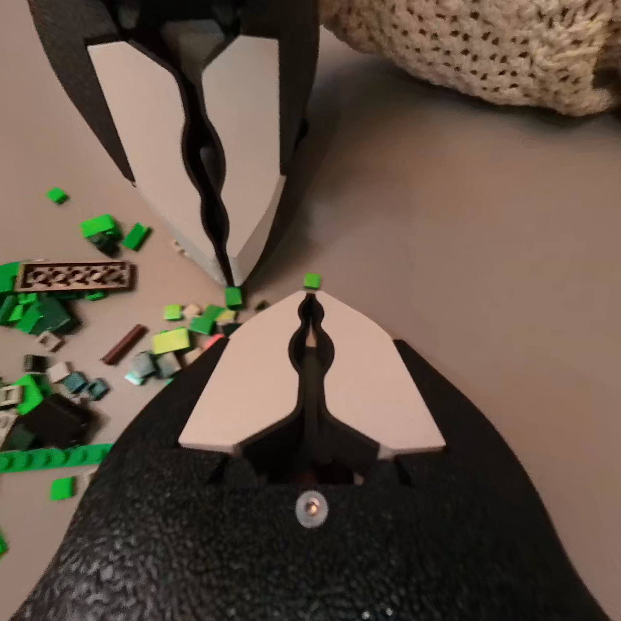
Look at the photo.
Input: What's the range from the camera to point (265, 361), in m?
Output: Looks like 0.086 m.
Input: What's the range from the camera to point (129, 601), in m?
Output: Looks like 0.039 m.
Input: What's the range from the camera to point (454, 405), in m?
Output: Looks like 0.073 m.
Input: What's the range from the camera to point (367, 441), in m?
Output: Looks like 0.064 m.
Input: What's the range from the camera to point (404, 400), in m?
Output: Looks like 0.074 m.
Input: What's the range from the camera to point (469, 214), in m?
Output: Looks like 0.162 m.
